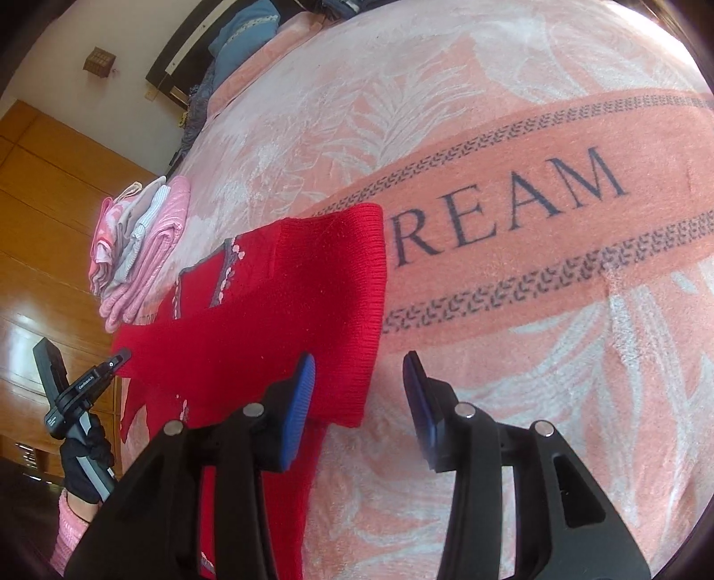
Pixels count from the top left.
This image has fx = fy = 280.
I need to know which is nearer the camera, pixel (395, 309) or pixel (240, 387).
Answer: Pixel (395, 309)
Less than 94 centimetres between the lens and pixel (226, 159)?
Answer: Yes
How far back from the lens is pixel (258, 336)?
Answer: 21.2 centimetres
Distance from pixel (226, 159) to pixel (395, 309)?
Answer: 54.4 centimetres
Distance of pixel (184, 272) from the lens?
Answer: 39.1 centimetres
i need the depth for pixel (350, 489)
Answer: 13.7 centimetres
From this vantage point, how far off is pixel (343, 491)?
Answer: 13.8 centimetres
Find the real distance, not the image one, between pixel (184, 272) and pixel (343, 491).
Answer: 41.2 centimetres
